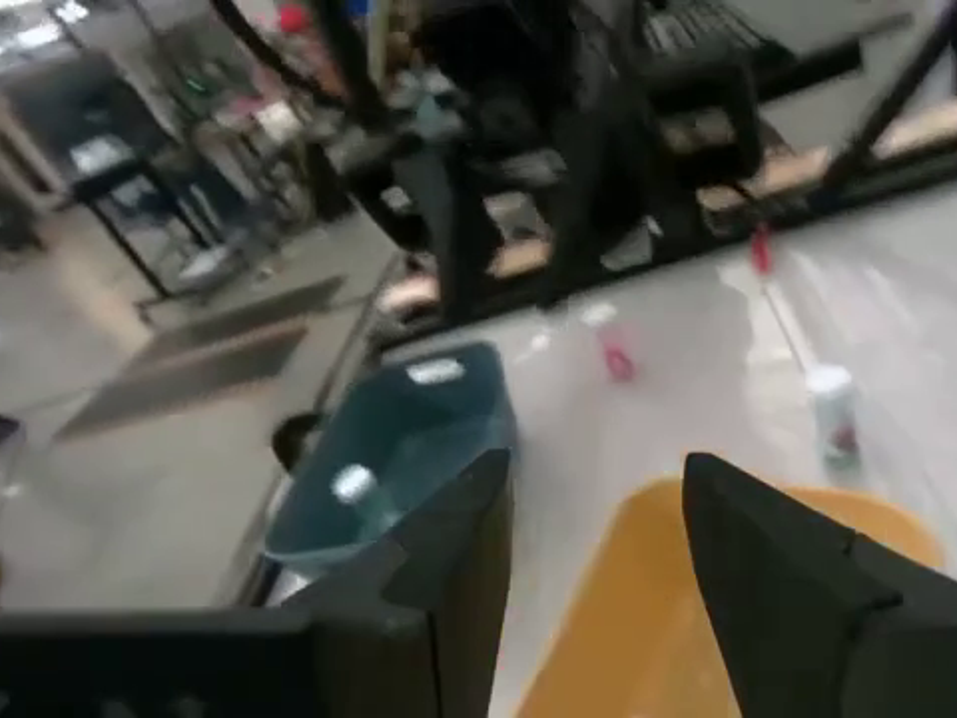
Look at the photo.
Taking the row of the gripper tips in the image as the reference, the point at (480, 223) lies above it.
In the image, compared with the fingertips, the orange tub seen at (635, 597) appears lower.
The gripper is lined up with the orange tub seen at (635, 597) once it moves 37 millimeters right and 169 millimeters down.
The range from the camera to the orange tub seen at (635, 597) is 330 millimeters.
